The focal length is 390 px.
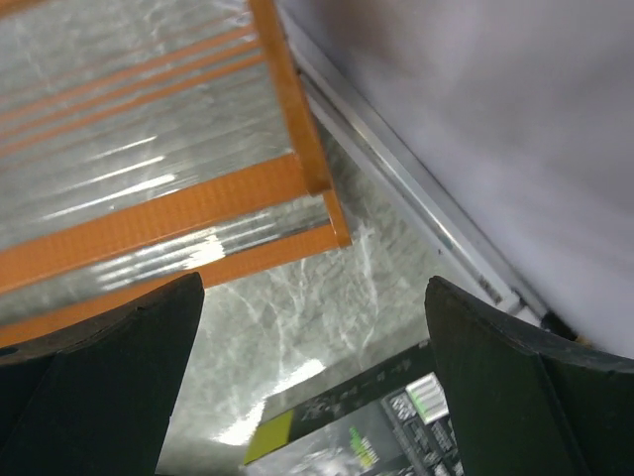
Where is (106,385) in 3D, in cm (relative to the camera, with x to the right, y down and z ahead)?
(-4.9, 3.3, 8.7)

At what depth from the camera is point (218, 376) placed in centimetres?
35.5

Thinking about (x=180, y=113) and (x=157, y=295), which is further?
(x=180, y=113)

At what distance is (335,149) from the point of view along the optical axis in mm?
335

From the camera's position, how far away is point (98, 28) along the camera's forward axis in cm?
33.5

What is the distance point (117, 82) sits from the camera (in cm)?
33.8

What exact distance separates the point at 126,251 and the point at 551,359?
0.182 meters

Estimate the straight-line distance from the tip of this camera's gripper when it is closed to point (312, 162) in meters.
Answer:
0.056

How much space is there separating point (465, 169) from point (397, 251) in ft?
0.317

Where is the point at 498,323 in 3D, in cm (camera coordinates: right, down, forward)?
(4.3, 2.1, 9.5)

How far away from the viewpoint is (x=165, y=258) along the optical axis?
34.8cm

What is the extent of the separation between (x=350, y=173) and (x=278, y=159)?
0.534ft

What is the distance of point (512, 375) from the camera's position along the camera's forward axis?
0.079 m

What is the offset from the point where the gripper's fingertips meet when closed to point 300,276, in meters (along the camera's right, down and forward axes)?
(-0.016, 0.017, 0.195)

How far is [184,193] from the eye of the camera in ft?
0.601

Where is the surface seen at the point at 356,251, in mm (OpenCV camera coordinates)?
(27, 13, 340)

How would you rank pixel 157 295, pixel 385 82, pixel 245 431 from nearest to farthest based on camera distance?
1. pixel 157 295
2. pixel 385 82
3. pixel 245 431

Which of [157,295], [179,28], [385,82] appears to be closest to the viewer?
[157,295]

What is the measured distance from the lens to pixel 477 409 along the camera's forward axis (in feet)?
0.319

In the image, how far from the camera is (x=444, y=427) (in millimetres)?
292

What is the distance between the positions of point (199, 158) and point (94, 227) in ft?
0.542

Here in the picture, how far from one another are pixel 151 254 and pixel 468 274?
0.282 meters

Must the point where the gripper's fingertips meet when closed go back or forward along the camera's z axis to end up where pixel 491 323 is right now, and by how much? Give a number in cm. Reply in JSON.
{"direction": "back", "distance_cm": 5.5}

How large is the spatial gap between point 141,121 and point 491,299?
13.66 inches

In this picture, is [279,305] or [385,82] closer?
[385,82]

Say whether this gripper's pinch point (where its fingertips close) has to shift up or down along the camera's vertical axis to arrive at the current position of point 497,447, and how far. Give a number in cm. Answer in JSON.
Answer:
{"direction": "down", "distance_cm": 2.9}
